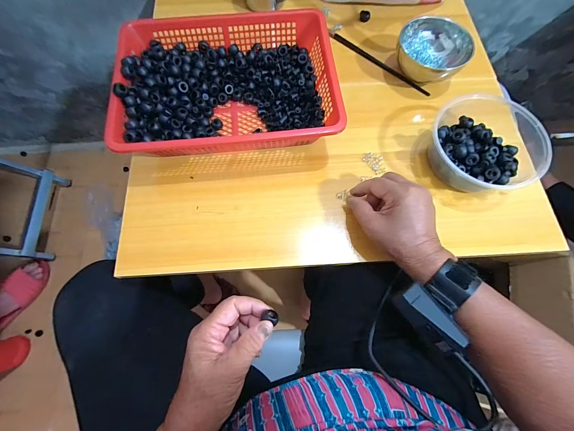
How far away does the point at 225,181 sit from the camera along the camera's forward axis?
15.17 inches

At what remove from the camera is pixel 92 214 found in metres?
0.718

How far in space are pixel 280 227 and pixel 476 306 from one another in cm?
23.2

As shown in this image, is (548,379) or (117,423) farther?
(117,423)

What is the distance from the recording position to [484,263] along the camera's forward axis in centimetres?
83.3

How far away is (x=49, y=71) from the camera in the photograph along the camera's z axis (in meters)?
0.713

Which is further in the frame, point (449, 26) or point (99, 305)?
point (449, 26)

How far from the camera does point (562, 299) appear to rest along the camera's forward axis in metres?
0.611

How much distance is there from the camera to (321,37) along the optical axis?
1.270 feet

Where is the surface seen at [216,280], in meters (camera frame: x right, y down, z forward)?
(-0.213, 0.195, 0.787)

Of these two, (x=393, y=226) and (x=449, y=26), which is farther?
(x=449, y=26)

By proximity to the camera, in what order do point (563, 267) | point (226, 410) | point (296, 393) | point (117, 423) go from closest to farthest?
point (226, 410), point (296, 393), point (117, 423), point (563, 267)

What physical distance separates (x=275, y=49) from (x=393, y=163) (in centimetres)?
25.7

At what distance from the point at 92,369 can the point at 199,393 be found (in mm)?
197

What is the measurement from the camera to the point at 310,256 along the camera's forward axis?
35.4cm

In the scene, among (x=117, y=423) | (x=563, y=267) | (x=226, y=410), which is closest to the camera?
(x=226, y=410)

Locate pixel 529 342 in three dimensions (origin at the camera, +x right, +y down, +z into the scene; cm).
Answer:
(21.7, 11.3, 24.1)

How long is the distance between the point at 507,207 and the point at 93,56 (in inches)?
37.53

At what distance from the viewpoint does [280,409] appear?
258 mm

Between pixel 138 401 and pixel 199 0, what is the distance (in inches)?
27.01

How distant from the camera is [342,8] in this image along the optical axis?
50.8 cm

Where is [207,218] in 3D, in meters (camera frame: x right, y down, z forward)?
(-0.111, 0.004, 0.364)

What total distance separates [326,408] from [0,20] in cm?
99.7
